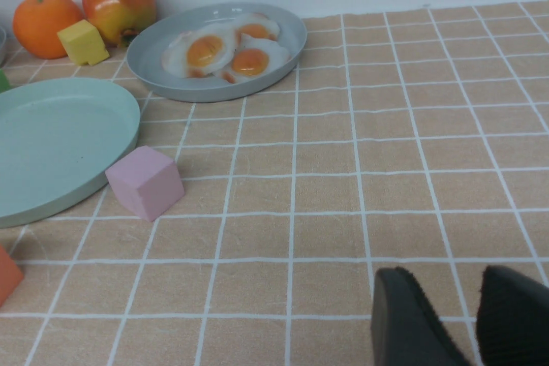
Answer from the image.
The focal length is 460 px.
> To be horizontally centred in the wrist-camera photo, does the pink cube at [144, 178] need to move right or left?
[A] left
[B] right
B
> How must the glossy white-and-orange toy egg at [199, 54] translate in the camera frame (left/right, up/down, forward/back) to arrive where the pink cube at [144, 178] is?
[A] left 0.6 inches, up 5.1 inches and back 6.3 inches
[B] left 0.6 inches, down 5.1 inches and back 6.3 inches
B
